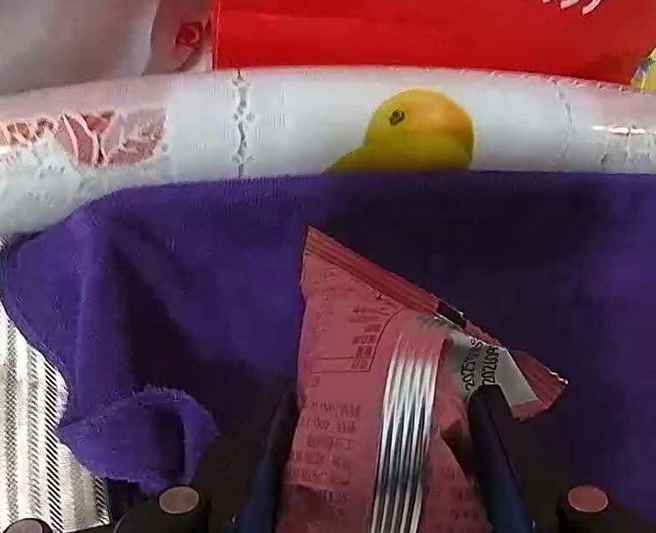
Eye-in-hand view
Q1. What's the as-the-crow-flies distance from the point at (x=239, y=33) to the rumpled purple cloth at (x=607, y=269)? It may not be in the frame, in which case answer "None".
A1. 18.9 cm

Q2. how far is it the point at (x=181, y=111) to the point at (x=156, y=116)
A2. 0.8 cm

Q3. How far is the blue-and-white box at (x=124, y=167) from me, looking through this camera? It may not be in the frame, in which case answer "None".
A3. None

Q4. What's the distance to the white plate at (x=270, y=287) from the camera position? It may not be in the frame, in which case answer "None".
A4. None

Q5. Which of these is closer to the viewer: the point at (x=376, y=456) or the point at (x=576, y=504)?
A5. the point at (x=576, y=504)

